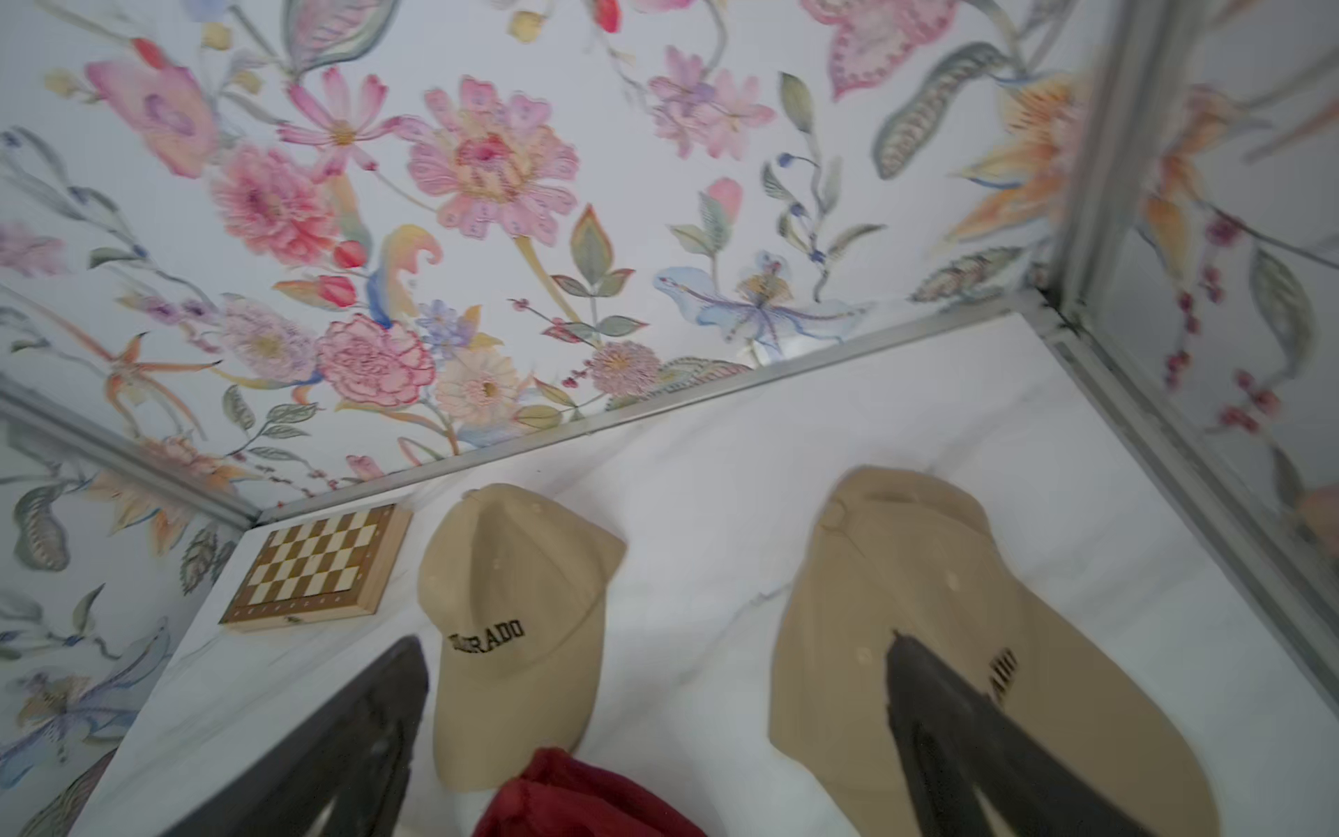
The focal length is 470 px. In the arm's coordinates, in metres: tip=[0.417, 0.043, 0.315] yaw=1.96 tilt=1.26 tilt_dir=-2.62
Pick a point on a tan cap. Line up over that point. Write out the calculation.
Tan cap: at (518, 568)
Going straight down, the gripper lands at: (833, 819)
Gap right in the image ≈ -0.217 m
Gap up in the image ≈ 0.156 m
Image right, in the arm's axes = (cos(yaw), sin(yaw)) = (cos(1.96), sin(1.96)) = (-0.379, 0.925)
Image up, in the arm's axes = (-sin(yaw), cos(yaw)) = (-0.925, -0.379)
Move = gap right × image right + gap up × image up = -0.217 × (-0.379, 0.925) + 0.156 × (-0.925, -0.379) = (-0.062, -0.260) m
Goal = tip + move = (0.417, 0.043) + (-0.062, -0.260) = (0.355, -0.217) m
Distance to move = √((-0.062)² + (-0.260)²) = 0.267 m
Lined up before the move (within 0.02 m)? 0.267 ≥ 0.02, so no
